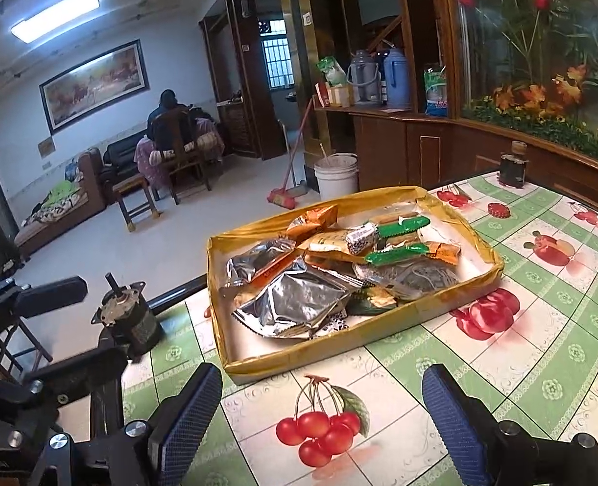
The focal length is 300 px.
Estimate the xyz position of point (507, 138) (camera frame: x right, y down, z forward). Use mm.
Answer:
(872, -489, 1019)

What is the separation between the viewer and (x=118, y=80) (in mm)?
3787

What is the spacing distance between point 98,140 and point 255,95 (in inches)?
110.09

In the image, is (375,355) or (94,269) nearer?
(375,355)

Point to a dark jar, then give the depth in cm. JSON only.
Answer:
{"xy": [514, 169], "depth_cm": 47.8}

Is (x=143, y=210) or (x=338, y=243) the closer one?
(x=338, y=243)

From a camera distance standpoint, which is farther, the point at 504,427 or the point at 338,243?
the point at 338,243

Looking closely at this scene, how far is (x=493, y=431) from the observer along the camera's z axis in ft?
0.191

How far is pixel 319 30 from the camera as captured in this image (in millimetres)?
1728

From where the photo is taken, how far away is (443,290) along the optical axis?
239 mm

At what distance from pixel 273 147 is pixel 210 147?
910 mm

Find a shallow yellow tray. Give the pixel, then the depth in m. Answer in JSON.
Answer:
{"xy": [337, 345], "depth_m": 0.236}

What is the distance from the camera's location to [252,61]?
10.462 feet

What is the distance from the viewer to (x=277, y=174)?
10.219 feet

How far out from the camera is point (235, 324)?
0.965 feet

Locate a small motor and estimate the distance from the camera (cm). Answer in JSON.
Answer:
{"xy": [127, 311], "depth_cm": 26.7}

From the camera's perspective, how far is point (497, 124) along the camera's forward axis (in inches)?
42.05

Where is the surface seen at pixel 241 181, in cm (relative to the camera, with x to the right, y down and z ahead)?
(-61.5, -67.3, 316.7)

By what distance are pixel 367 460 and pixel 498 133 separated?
1.348 metres
